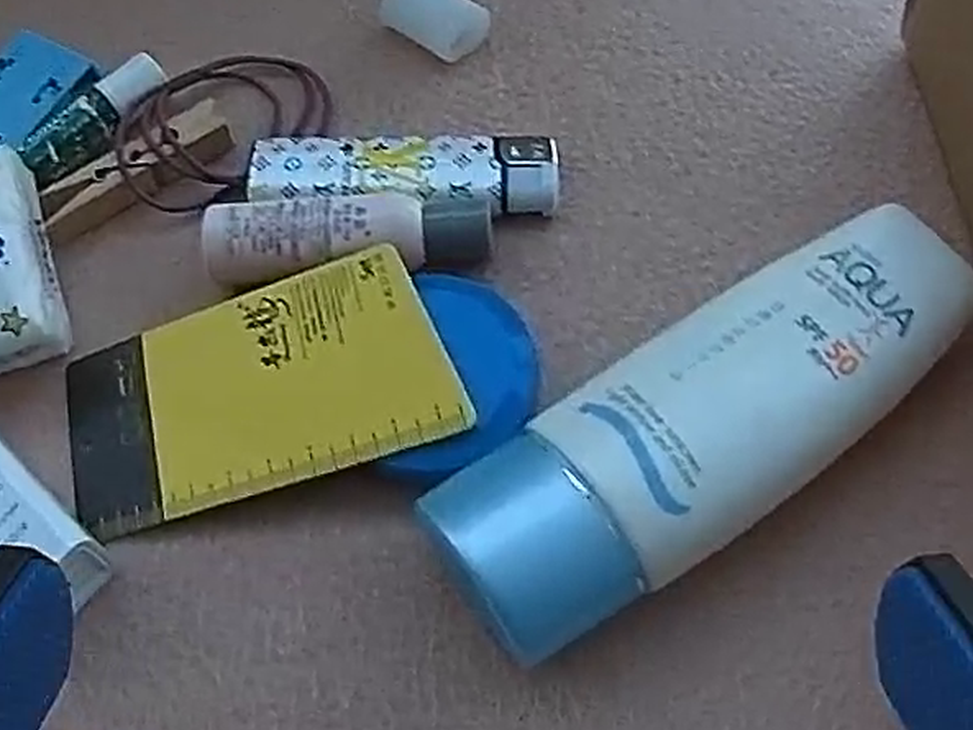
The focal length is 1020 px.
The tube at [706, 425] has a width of 0.04 metres.
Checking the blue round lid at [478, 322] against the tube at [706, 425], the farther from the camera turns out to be the blue round lid.
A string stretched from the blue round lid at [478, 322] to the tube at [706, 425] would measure 0.06 metres.
